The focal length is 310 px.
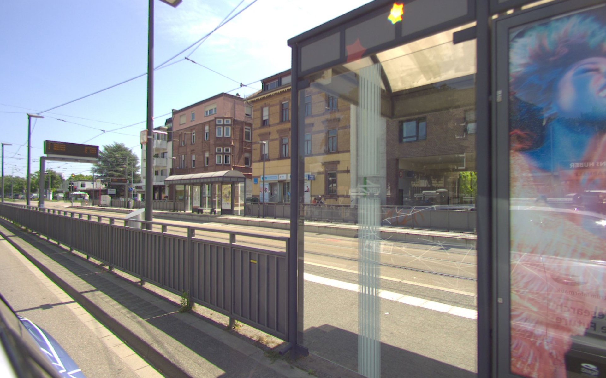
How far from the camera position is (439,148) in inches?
862

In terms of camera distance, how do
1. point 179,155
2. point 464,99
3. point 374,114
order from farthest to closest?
point 179,155 > point 464,99 > point 374,114

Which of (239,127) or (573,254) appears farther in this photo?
(239,127)

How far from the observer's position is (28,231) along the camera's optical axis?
1185 centimetres

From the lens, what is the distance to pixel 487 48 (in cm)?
163

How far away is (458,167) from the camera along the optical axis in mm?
26642

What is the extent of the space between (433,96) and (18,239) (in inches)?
477

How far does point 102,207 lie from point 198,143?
47.5ft

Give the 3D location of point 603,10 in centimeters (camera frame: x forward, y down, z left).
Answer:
(139, -76, -135)

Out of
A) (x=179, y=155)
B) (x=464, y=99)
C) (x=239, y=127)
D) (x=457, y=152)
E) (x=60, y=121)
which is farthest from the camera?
(x=179, y=155)

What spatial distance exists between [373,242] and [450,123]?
46.5 feet

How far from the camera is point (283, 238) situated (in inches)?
485

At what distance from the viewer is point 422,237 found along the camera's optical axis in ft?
35.4

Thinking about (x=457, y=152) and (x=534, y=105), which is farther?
(x=457, y=152)

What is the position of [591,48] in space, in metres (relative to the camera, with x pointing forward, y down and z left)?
(1.39, -0.60, -1.30)

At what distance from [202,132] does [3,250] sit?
36.5 m

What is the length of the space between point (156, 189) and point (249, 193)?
21.3 m

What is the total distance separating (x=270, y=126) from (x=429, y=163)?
1659 centimetres

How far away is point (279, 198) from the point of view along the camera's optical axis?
33232 millimetres

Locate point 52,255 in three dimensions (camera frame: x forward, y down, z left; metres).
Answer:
(7.18, 1.50, 5.62)

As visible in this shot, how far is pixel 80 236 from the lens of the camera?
6.88 meters

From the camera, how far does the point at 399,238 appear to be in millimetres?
11296

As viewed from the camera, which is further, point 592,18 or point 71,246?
point 71,246
